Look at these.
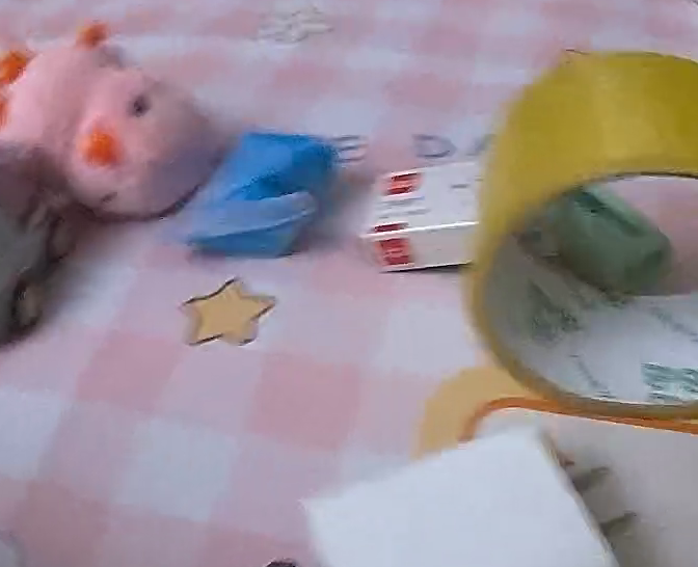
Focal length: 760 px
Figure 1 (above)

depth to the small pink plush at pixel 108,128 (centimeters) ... 23.1
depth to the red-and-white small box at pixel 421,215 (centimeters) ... 22.2
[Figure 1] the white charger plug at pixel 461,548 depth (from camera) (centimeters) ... 14.3
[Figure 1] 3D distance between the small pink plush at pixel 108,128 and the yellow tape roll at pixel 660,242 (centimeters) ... 17.1
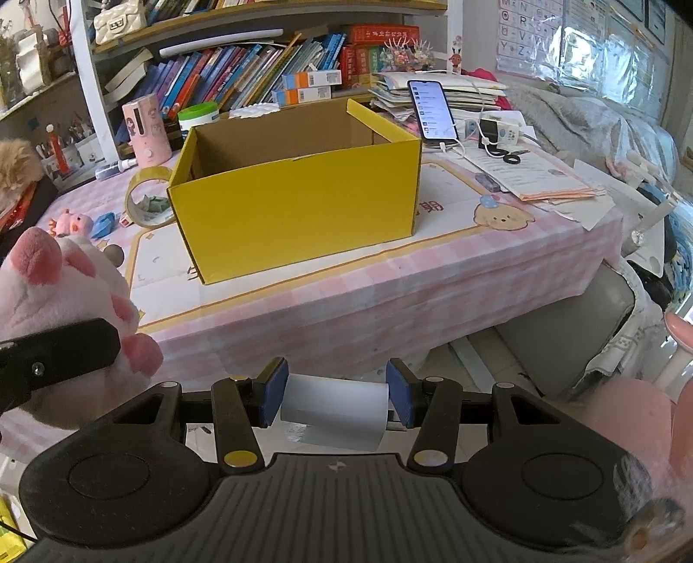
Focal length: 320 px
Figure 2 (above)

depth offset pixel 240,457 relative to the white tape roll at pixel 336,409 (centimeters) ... -6.8
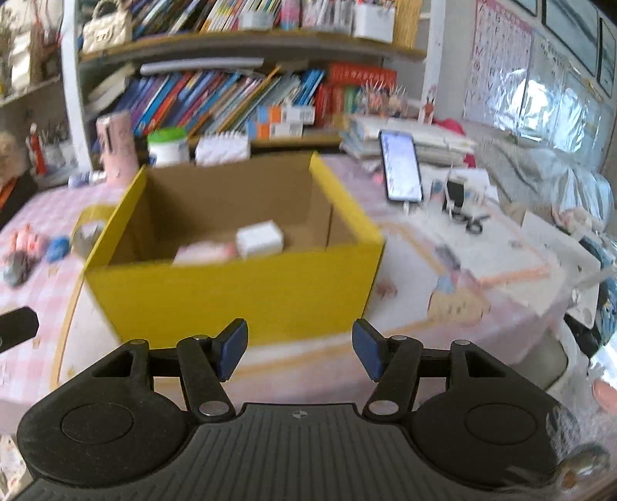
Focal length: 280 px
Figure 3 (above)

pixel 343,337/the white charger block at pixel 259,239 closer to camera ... pixel 343,337
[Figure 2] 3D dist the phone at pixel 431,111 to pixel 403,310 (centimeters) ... 44.2
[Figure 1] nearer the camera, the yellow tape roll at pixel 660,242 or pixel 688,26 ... yellow tape roll at pixel 660,242
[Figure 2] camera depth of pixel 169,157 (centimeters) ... 63.7
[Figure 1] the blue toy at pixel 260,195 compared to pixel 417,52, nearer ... blue toy at pixel 260,195
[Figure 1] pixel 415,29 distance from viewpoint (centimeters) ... 35.5
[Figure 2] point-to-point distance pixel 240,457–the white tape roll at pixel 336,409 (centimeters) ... 7.2
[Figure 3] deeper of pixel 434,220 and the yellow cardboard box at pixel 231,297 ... pixel 434,220
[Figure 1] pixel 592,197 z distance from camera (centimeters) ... 22.9
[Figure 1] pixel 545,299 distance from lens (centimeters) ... 20.3
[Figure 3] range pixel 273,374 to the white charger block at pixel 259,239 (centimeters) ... 18.2
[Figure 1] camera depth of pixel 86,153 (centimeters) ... 23.2
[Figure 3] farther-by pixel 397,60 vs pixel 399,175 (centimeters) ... 23.4
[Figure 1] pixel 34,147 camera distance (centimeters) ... 23.4
